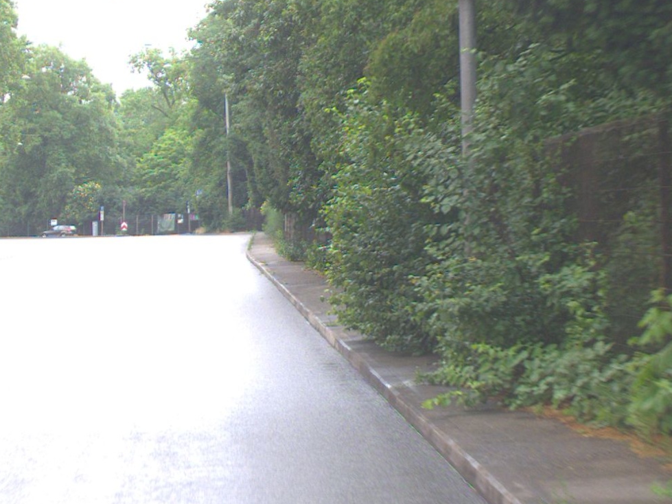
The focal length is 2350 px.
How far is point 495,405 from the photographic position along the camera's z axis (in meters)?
16.5

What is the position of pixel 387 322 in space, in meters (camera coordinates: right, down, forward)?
(0.53, 0.72, 24.19)

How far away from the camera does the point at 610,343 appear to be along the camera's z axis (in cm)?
1591

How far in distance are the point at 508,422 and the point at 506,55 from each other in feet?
18.1

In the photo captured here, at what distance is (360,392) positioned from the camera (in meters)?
20.9

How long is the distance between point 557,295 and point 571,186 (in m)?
1.42

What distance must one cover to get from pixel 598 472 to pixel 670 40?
275 centimetres

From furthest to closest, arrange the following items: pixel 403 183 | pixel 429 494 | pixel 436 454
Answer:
pixel 403 183 > pixel 436 454 > pixel 429 494

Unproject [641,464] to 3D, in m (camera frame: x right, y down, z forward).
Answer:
(1.71, 1.18, 13.30)

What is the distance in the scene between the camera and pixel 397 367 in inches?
876

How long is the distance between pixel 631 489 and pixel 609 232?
14.5 ft

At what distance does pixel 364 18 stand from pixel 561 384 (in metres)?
13.4

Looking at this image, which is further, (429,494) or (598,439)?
(598,439)

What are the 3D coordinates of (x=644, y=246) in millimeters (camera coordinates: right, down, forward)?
(1998, -32, 15346)

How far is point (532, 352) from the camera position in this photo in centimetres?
1799

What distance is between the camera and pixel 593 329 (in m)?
16.4

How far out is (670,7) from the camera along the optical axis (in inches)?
448

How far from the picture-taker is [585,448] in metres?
14.4

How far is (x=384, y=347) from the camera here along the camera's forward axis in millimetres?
25349

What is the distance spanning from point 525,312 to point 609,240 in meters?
1.11

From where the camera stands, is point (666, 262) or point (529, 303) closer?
point (666, 262)

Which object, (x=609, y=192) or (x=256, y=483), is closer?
(x=256, y=483)

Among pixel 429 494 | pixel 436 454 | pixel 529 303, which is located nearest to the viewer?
pixel 429 494
